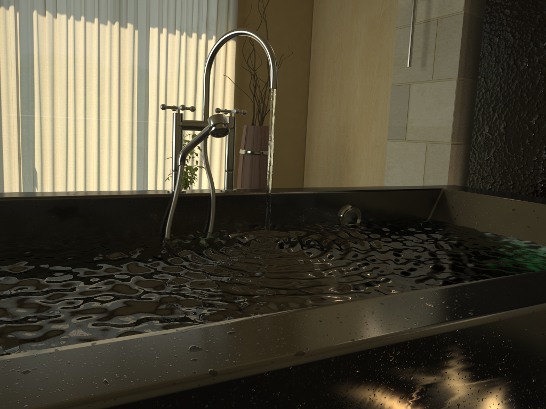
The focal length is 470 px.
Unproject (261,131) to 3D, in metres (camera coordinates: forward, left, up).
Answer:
(3.02, 0.08, 0.42)

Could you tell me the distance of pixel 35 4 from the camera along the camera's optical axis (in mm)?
2980

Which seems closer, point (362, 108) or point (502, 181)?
point (502, 181)

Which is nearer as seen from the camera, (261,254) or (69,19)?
(261,254)

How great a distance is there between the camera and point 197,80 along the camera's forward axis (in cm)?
352

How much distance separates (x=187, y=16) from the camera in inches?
135

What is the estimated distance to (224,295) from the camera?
856 millimetres

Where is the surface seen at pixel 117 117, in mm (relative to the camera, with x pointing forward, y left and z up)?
(3309, 1092, 556)

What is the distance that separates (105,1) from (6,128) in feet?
3.44

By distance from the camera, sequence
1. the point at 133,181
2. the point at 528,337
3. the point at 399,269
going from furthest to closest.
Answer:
the point at 133,181 > the point at 399,269 > the point at 528,337

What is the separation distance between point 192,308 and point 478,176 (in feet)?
5.93

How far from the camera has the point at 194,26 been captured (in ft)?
11.4

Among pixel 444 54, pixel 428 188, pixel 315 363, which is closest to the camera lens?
pixel 315 363

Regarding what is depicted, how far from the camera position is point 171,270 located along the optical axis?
100cm

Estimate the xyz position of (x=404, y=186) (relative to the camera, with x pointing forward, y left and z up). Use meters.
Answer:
(1.83, -0.51, 0.04)

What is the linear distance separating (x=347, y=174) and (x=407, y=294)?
10.1 ft

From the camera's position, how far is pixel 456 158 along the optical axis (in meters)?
2.35

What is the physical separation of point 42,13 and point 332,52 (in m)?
2.06

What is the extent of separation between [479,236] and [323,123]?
8.14ft

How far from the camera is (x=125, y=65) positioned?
327cm

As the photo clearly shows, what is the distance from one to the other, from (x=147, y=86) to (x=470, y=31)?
2136mm

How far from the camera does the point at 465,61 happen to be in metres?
2.29
